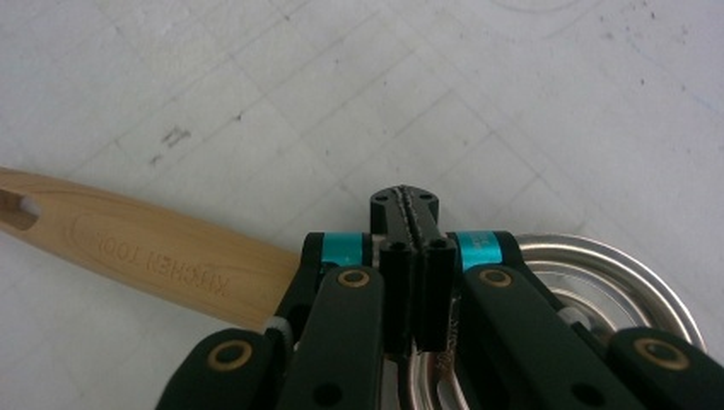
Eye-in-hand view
point column 617, row 175 observed depth ... 11.3 centimeters
point column 434, row 298 observed depth ... 7.2 centimeters
point column 453, row 392 observed depth ... 8.7 centimeters
point column 139, row 99 observed depth ... 12.2 centimeters
point column 282, row 96 observed depth ... 12.1 centimeters
point column 210, row 70 observed depth ... 12.4 centimeters
